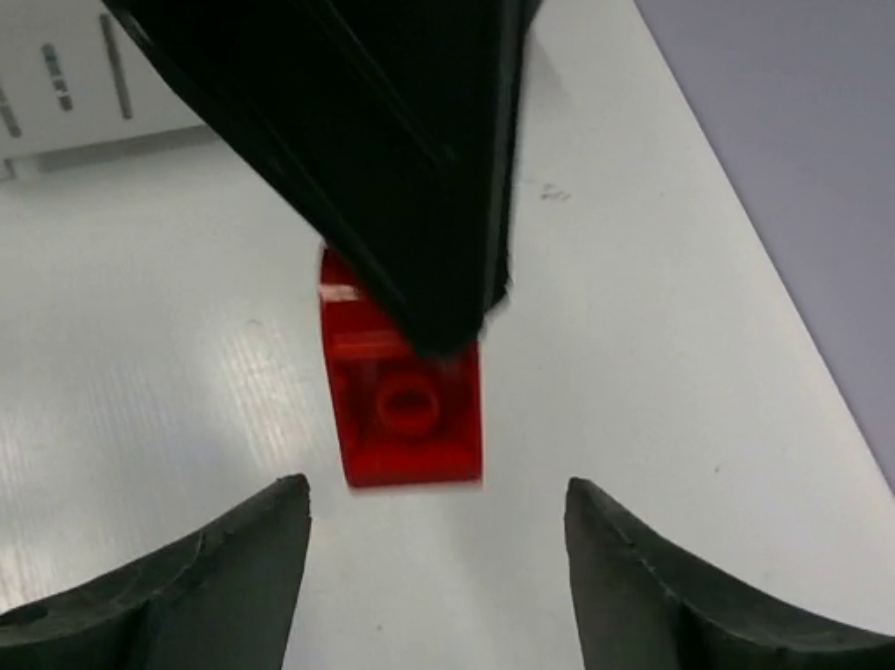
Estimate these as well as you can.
Operator: Toward the white slatted plastic container seen at (x=32, y=88): must the small red plastic brick seen at (x=400, y=412) shift left or right in the frame?
Robot: left
Operator: Is the white slatted plastic container seen at (x=32, y=88) supposed to come closer to the camera or go farther from the camera to get to the small red plastic brick seen at (x=400, y=412)?
Robot: closer
